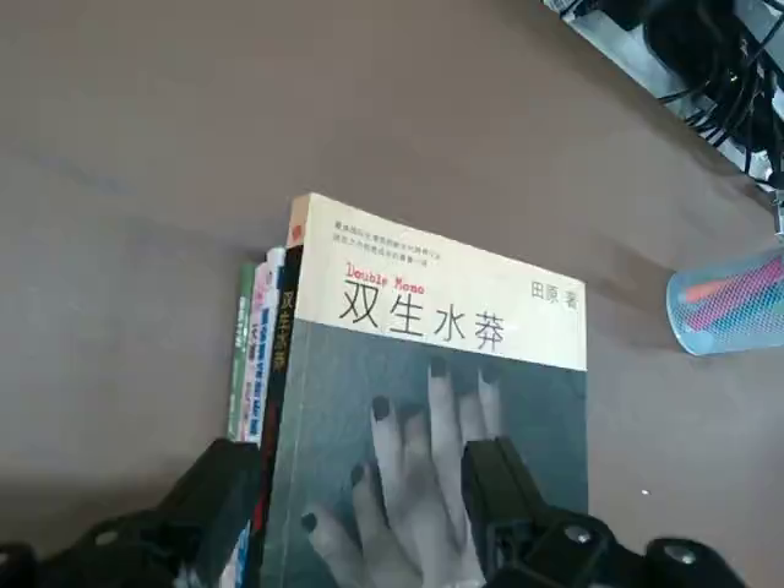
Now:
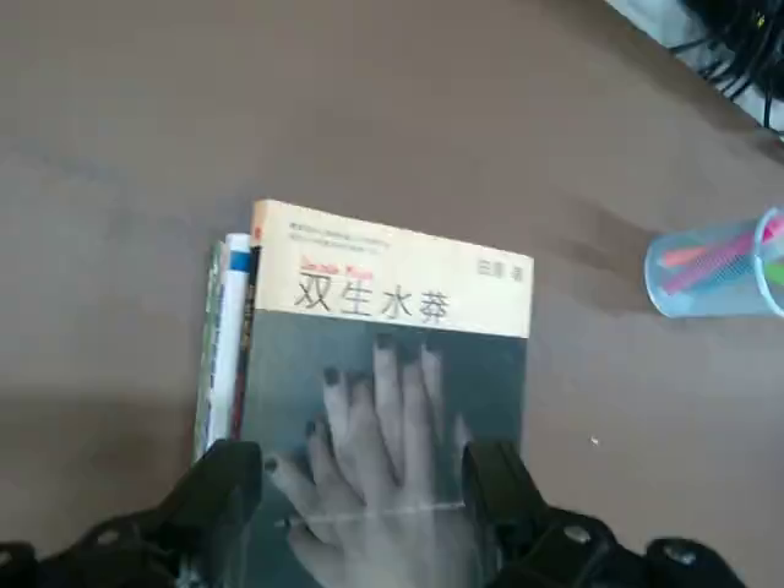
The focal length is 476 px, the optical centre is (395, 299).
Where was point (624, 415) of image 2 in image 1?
[666, 464]
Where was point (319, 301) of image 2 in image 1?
[366, 316]
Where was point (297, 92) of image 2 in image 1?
[320, 108]
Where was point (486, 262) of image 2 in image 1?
[539, 284]
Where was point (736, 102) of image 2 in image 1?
[720, 150]
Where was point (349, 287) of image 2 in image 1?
[399, 301]
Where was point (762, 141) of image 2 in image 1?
[745, 185]
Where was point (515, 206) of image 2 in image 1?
[540, 237]
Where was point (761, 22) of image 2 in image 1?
[736, 78]
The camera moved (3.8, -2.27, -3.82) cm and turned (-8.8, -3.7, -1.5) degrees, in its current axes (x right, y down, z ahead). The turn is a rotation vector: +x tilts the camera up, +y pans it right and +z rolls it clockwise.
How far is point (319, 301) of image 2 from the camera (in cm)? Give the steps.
Same point in image 1: (366, 316)
Lens distortion: small
With the camera's turn undone = (366, 316) rotated by (8.8, 3.7, 1.5) degrees = (397, 242)
Parallax in x = 397 - 319 = 78 px
Pixels from centre = 397 - 395 = 2 px
Depth = (focal length × move right - pixels from centre × move ahead) / parallax = (476 × 3.8 - 2 × (-3.82)) / 78 = (1808.8 - (-7.64)) / 78 = 1816.44 / 78 = 23.3 cm
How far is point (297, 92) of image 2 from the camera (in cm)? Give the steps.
Same point in image 1: (320, 108)
Lens distortion: small
With the camera's turn undone = (320, 108) rotated by (8.8, 3.7, 1.5) degrees = (353, 17)
Parallax in y = 17 - 92 = -75 px
Pixels from centre = 17 - 299 = -282 px
Depth = (focal length × move down - pixels from centre × move ahead) / parallax = (476 × (-2.27) - (-282) × (-3.82)) / (-75) = (-1080.52 - 1077.24) / (-75) = -2157.76 / (-75) = 28.8 cm
